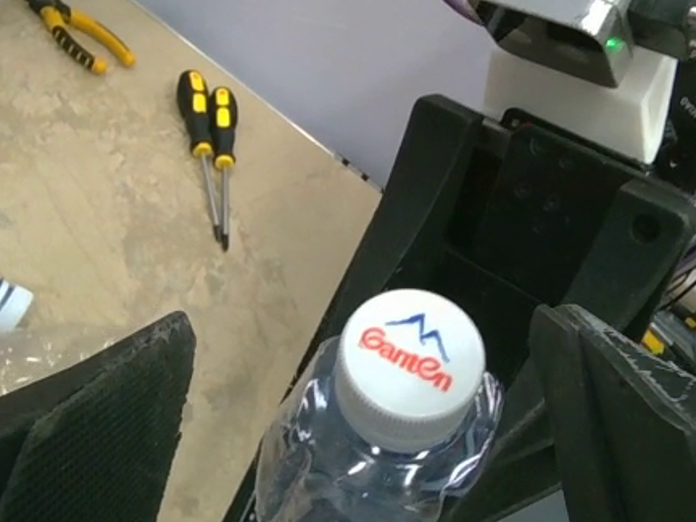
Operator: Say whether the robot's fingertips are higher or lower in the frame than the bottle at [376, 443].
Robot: higher
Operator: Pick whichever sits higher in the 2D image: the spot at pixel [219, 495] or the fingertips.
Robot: the fingertips
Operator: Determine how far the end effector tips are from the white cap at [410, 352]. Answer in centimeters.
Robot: 1.0 cm
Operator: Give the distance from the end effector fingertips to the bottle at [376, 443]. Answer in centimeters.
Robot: 2.7 cm
